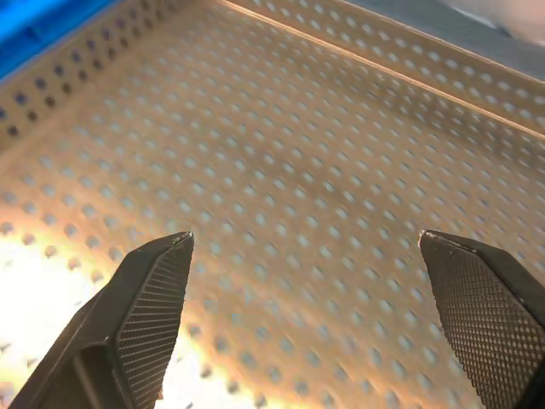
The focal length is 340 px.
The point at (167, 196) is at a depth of 24.9 cm.
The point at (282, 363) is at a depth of 20.3 cm.
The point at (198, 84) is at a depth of 30.6 cm.
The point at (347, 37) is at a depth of 35.1 cm.
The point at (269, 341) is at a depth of 20.9 cm.
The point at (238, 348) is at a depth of 20.4 cm.
